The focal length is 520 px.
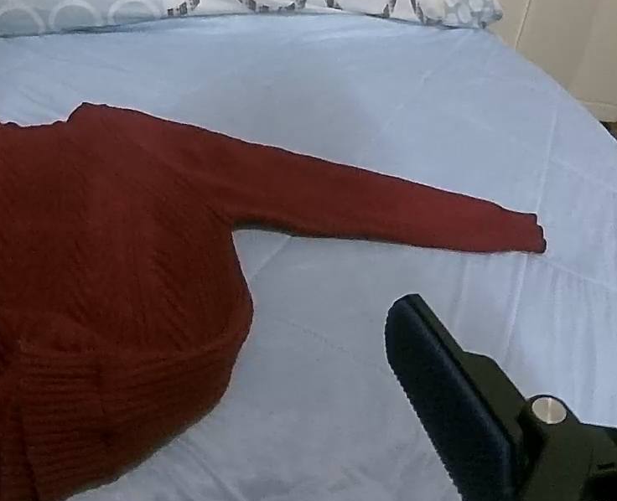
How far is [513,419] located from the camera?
8.5cm

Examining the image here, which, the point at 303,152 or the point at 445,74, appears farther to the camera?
the point at 445,74

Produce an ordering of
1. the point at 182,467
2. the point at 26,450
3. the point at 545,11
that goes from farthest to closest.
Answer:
the point at 545,11 > the point at 182,467 > the point at 26,450

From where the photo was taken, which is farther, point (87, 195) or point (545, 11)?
point (545, 11)

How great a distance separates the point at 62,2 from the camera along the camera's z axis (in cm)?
70.9

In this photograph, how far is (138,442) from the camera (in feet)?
1.037

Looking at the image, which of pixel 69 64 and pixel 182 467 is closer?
pixel 182 467

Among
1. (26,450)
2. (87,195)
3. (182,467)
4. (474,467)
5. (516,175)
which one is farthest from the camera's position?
(516,175)

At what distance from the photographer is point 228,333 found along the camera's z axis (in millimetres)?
368

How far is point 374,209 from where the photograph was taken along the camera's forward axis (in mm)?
580

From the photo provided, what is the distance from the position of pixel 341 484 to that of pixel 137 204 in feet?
1.074

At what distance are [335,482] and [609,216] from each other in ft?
1.856

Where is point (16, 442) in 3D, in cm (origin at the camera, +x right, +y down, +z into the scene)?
(-16.8, 12.8, 26.8)

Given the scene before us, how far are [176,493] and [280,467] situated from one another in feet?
0.248

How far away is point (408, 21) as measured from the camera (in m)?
1.009

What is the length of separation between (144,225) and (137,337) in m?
0.127

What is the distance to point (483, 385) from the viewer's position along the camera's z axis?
9.3cm

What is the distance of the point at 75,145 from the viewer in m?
0.533

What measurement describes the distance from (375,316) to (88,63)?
559mm

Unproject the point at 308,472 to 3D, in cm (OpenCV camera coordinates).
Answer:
(0.8, 16.1, 35.5)

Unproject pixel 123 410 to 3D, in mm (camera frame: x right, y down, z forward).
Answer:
(-111, 106, 306)

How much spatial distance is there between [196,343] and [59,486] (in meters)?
0.158

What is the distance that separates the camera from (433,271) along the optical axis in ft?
1.746
